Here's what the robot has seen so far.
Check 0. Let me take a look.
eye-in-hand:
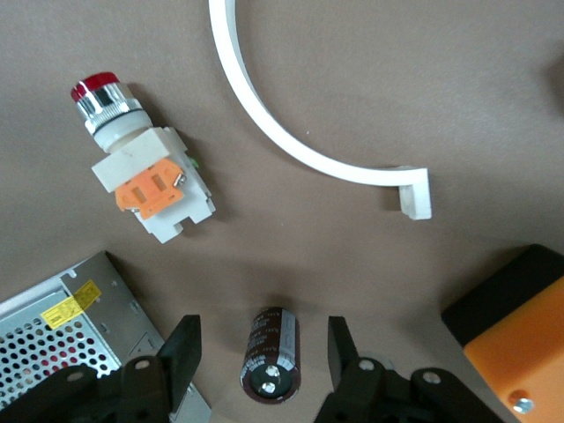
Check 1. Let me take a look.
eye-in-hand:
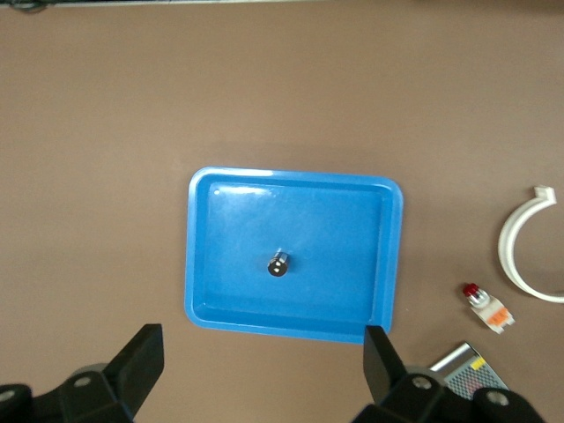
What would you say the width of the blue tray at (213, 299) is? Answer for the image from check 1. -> About 33.6 cm, judging by the image.
